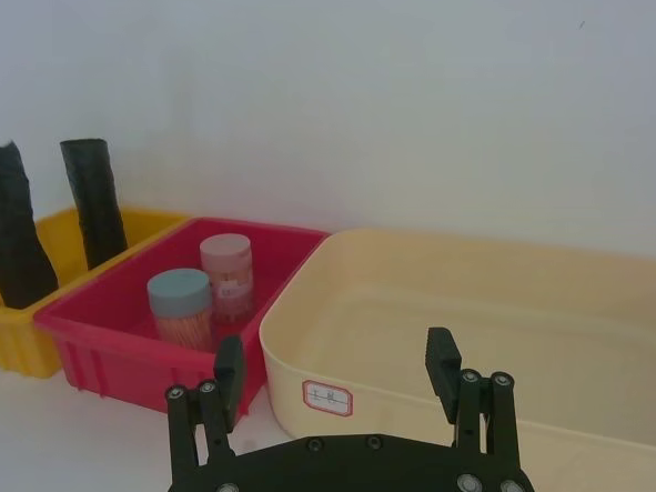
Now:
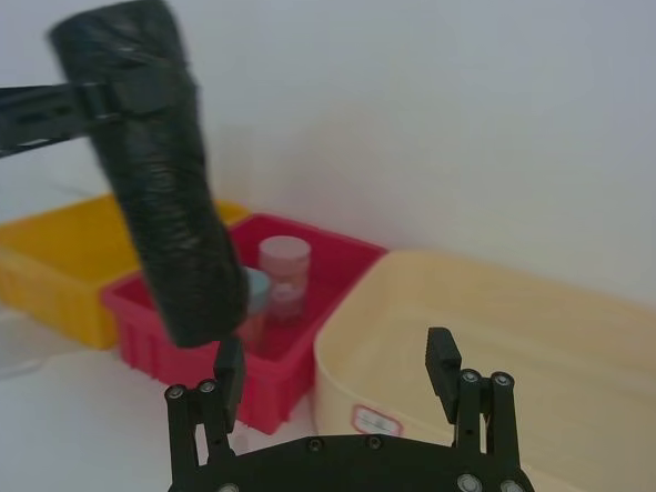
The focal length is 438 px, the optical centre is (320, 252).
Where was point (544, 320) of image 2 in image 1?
[484, 277]
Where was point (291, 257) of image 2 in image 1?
[232, 253]
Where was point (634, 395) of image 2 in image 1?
[573, 334]
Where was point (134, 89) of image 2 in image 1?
moved
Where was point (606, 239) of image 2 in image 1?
[528, 192]
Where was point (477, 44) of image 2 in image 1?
[382, 21]
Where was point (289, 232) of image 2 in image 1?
[229, 230]
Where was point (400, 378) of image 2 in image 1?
[355, 354]
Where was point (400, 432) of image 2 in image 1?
[350, 401]
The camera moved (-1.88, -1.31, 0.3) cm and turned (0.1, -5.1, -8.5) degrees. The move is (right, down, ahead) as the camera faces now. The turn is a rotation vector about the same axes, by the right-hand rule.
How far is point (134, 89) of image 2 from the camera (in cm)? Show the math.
Same point in image 1: it moved, so can't triangulate
Depth by eye ≈ 18.1 cm
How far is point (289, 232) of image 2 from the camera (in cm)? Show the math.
Same point in image 1: (229, 230)
Lens distortion: small
With the camera's turn undone = (229, 230) rotated by (-0.1, 5.1, 8.5) degrees = (273, 221)
Shift in x = 273 - 289 = -16 px
Pixels from centre = 273 - 320 = -47 px
Depth = (focal length * move right - pixels from centre * move ahead) / shift = (438 * (-1.88) - (-47) * 0.3) / (-16) = (-823.44 - (-14.1)) / (-16) = -809.34 / (-16) = 50.6 cm
